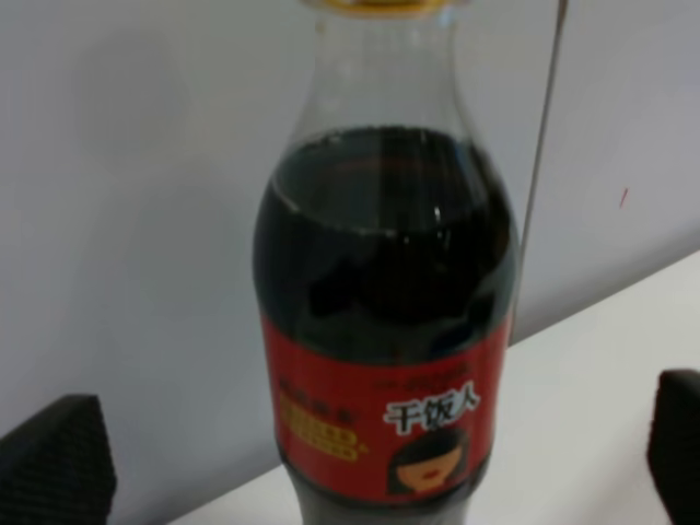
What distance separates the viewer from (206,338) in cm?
26.6

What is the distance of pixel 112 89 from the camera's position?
0.648 ft

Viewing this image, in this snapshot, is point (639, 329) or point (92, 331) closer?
point (92, 331)

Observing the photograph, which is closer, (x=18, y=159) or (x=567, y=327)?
(x=18, y=159)

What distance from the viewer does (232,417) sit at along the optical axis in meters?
0.29

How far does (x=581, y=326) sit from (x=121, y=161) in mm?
249

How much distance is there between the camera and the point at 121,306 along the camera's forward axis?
0.24m

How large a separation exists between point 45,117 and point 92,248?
1.85 inches

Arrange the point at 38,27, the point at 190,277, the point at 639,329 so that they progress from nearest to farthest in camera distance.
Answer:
the point at 38,27
the point at 190,277
the point at 639,329

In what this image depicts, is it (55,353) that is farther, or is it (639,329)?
(639,329)

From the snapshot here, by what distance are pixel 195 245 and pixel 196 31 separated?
0.251 ft

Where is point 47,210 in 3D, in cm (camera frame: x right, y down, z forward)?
(-9.3, -1.5, 20.7)

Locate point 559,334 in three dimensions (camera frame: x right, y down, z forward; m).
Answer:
(0.109, 0.039, 0.348)

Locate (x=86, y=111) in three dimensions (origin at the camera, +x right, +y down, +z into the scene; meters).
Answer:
(-0.077, -0.043, 0.198)

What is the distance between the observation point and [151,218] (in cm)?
22.7

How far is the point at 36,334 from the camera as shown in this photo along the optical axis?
0.23 metres

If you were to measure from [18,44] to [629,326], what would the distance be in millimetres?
304

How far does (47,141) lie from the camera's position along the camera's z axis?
0.20 meters

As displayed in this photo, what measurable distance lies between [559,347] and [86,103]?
0.814ft

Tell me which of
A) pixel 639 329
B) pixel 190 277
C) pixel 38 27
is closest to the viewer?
pixel 38 27

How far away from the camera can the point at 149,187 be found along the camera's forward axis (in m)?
0.22

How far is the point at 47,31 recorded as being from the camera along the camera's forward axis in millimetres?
180

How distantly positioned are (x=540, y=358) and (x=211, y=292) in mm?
170
